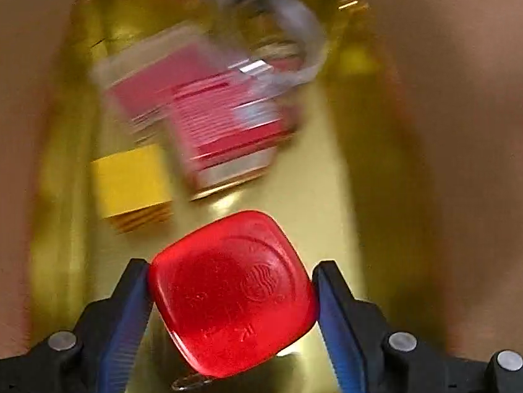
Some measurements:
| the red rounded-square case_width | 1.8 in. |
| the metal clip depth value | 6.6 in. |
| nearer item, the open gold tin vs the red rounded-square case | The red rounded-square case. |
